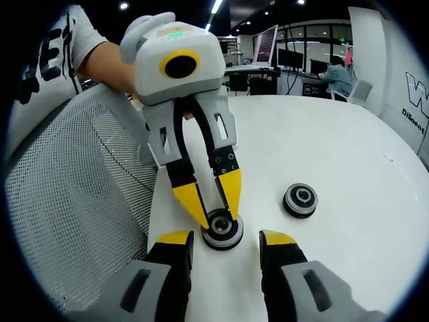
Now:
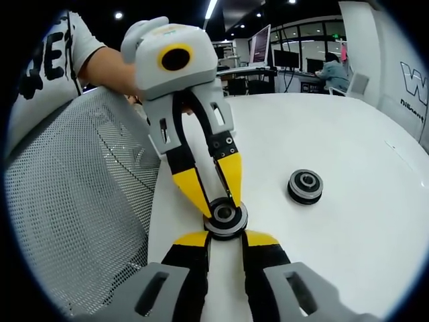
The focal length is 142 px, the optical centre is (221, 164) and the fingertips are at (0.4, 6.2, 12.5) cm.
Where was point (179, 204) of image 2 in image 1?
[178, 212]
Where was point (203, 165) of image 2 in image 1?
[202, 172]
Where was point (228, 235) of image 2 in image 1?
[224, 246]
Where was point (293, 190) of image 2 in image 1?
[288, 204]
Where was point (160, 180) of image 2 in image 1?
[159, 185]
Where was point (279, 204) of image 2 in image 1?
[274, 216]
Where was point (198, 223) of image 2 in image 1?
[196, 233]
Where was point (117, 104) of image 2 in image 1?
[116, 103]
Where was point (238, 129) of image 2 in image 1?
[240, 141]
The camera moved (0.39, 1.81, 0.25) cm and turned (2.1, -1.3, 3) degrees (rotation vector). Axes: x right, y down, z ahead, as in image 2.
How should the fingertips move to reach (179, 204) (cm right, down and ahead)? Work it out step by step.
Match in image 1: (178, 212)
Lens distortion: too large to triangulate
Estimated depth ≈ 16.0 cm
Right of the camera ≈ -4.9 cm
Down from the camera ≈ 4.7 cm
From the fingertips = (right, down, depth) - fingertips = (-4.9, 4.7, 16.0) - (0.4, 6.2, 12.5) = (-5.3, -1.5, 3.5) cm
Between the fingers? no
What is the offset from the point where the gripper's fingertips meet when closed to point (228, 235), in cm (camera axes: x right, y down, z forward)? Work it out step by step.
Match in image 1: (224, 246)
Lens distortion: too large to triangulate
Estimated depth ≈ 11.1 cm
Right of the camera ≈ 0.6 cm
Down from the camera ≈ 6.0 cm
From the fingertips = (right, down, depth) - fingertips = (0.6, 6.0, 11.1) - (0.4, 6.2, 12.5) = (0.2, -0.2, -1.4) cm
Between the fingers? yes
